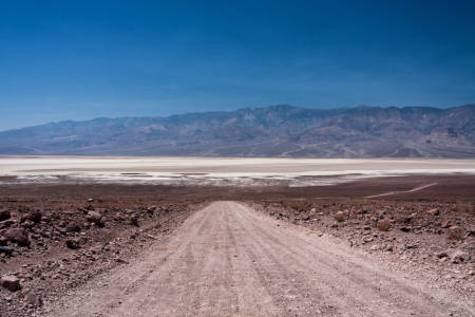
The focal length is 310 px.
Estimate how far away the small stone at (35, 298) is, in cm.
453.1
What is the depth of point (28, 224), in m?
8.195
